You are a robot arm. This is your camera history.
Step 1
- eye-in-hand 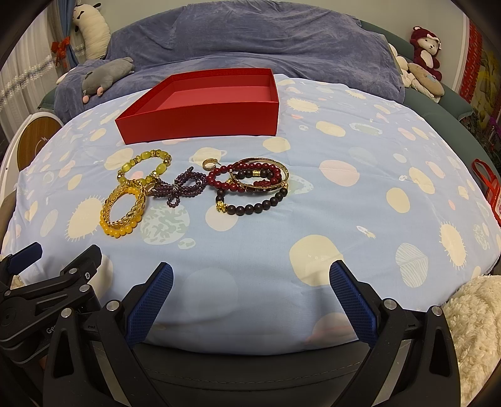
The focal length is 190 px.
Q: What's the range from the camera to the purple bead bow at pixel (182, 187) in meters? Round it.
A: 0.18
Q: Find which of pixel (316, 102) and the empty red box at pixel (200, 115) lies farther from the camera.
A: pixel (316, 102)
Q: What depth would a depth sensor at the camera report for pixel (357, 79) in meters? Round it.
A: 0.77
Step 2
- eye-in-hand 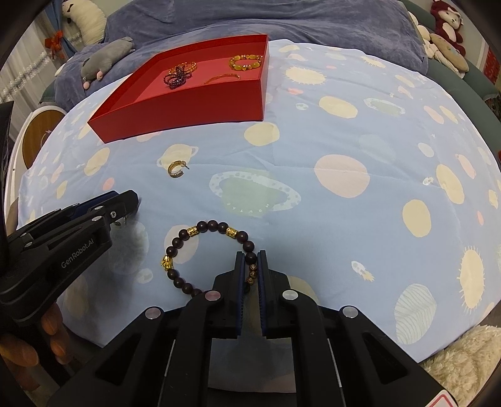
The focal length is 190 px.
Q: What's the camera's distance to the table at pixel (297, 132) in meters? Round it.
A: 0.17
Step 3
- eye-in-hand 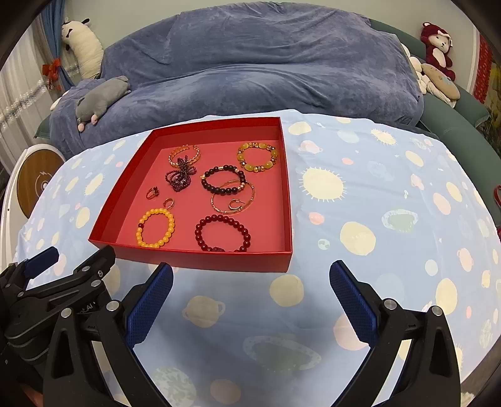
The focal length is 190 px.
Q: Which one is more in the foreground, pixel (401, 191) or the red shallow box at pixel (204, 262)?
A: red shallow box at pixel (204, 262)
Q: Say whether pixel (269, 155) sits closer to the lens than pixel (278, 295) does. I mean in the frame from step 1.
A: nope
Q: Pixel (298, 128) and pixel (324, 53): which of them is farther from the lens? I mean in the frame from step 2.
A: pixel (324, 53)
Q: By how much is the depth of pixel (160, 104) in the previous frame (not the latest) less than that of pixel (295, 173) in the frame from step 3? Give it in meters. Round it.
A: 0.11
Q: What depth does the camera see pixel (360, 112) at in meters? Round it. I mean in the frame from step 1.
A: 0.32
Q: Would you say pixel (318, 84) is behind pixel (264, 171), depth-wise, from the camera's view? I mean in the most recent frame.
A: yep
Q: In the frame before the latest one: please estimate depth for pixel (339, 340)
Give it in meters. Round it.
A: 0.06
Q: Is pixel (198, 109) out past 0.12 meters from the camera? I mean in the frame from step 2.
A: yep
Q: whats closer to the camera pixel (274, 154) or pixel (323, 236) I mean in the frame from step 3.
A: pixel (323, 236)
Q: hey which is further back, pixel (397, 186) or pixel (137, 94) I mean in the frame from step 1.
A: pixel (137, 94)
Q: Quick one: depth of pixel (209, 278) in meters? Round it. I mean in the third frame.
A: 0.19
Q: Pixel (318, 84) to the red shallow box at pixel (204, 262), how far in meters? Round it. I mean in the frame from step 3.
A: 0.87
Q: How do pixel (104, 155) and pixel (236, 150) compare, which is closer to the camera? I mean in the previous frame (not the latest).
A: pixel (236, 150)
